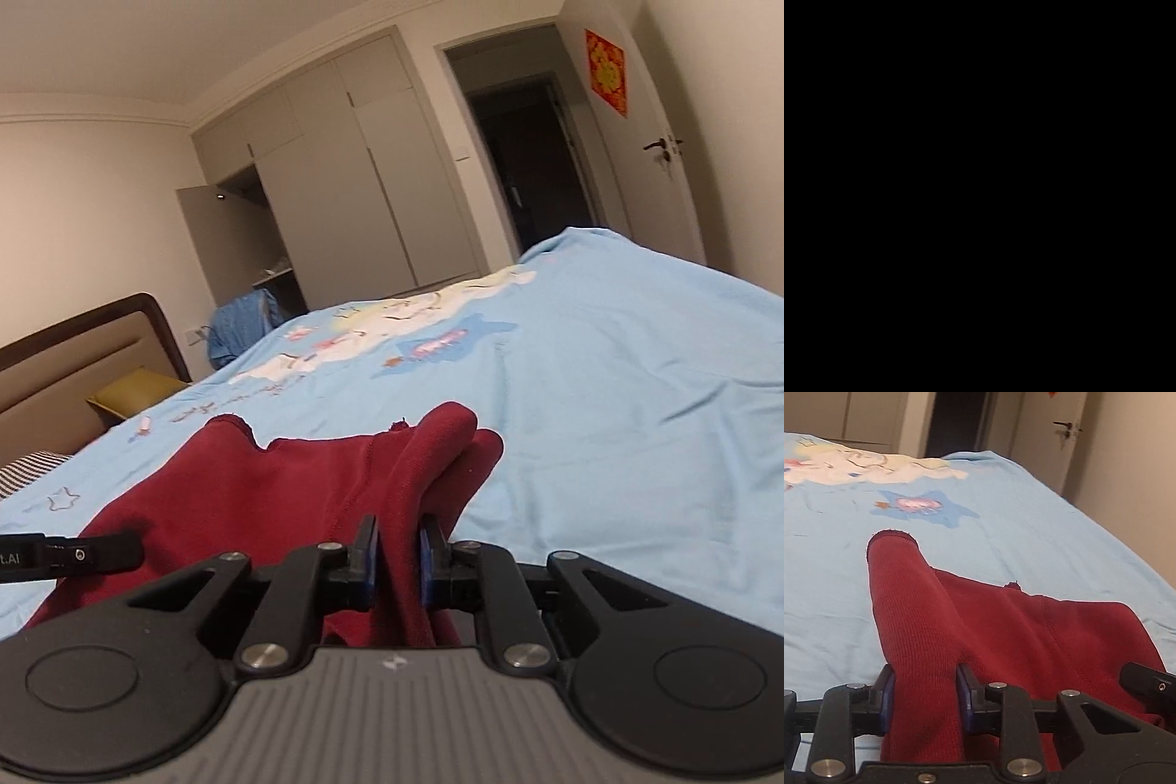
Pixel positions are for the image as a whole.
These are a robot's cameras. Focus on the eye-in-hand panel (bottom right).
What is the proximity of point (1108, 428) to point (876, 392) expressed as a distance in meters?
1.872

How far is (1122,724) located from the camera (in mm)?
84

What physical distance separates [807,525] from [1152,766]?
0.653m

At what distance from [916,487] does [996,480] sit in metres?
0.363

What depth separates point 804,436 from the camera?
4.577 ft

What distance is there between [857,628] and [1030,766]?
341 mm

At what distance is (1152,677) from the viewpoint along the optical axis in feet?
0.680

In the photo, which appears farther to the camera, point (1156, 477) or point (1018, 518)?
point (1156, 477)

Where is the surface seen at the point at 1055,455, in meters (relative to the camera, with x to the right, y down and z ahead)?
(0.577, -0.960, 2.297)

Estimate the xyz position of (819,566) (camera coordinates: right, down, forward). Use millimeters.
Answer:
(-236, -32, 457)

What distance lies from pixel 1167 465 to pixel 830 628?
205.1 centimetres

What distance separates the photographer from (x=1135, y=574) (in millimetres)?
717

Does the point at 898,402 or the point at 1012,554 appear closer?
the point at 1012,554

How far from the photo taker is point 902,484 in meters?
0.992

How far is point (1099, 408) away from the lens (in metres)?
2.289

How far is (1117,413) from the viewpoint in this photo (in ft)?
6.881

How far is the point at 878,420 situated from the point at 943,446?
5.639 feet

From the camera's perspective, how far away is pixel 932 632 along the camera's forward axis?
0.155 meters

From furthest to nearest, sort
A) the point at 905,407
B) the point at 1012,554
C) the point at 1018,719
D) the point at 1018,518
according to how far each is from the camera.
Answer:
the point at 905,407
the point at 1018,518
the point at 1012,554
the point at 1018,719

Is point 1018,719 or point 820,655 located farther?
point 820,655

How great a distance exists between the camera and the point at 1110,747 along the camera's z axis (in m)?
0.067

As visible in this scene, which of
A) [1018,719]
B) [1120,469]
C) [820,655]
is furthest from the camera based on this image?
[1120,469]

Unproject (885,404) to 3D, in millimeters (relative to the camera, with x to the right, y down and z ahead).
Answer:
(-740, -1551, 2428)
